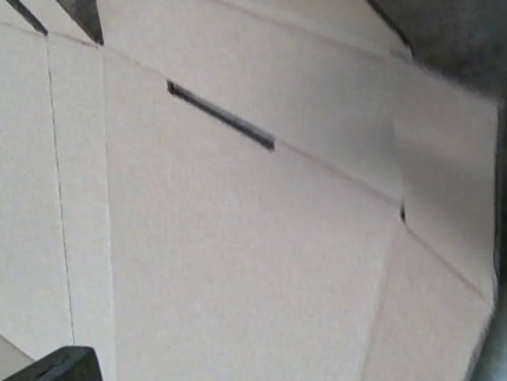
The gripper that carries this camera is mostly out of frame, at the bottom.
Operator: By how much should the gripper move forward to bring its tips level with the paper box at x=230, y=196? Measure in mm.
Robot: 70 mm
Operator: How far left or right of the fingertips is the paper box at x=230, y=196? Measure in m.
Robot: 0.030 m left
